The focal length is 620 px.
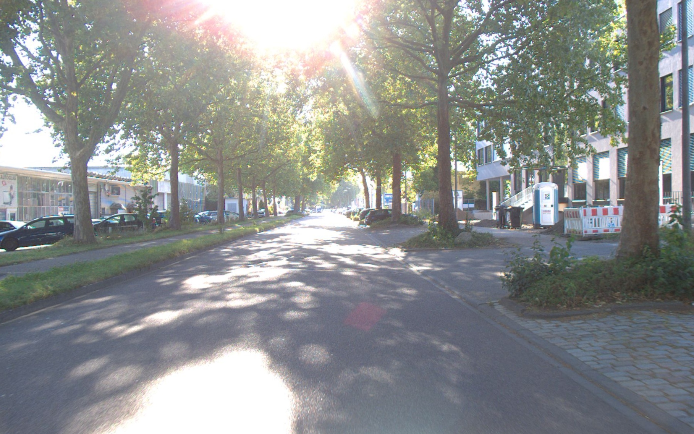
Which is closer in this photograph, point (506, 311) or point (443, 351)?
point (443, 351)

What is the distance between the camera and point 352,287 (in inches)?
490

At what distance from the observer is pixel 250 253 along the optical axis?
22364 mm

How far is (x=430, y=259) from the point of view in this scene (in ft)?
63.6

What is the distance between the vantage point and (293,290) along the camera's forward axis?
1178 centimetres

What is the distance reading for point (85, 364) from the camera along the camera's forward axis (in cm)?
626

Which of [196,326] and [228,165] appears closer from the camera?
[196,326]

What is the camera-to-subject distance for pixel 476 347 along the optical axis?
23.0ft

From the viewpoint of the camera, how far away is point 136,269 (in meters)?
16.2

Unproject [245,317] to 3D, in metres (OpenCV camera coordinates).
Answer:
(-1.44, 1.36, 8.76)

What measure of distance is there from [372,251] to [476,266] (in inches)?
317

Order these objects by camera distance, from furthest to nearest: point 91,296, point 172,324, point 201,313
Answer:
point 91,296, point 201,313, point 172,324

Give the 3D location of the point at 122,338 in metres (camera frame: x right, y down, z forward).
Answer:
(-2.71, 1.39, 7.43)

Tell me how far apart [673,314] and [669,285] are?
37.2 inches

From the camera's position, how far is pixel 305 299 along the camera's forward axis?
10.6 metres

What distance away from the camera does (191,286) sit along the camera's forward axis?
1296 cm

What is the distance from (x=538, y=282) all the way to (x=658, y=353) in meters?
3.21

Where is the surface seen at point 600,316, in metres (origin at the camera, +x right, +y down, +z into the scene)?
(3.41, 1.27, 8.29)

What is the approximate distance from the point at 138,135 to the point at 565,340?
3341cm

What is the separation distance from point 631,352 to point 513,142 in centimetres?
2242

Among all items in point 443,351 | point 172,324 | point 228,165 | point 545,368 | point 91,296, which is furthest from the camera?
point 228,165

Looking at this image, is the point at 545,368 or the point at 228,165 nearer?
the point at 545,368

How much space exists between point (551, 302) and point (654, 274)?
152 centimetres
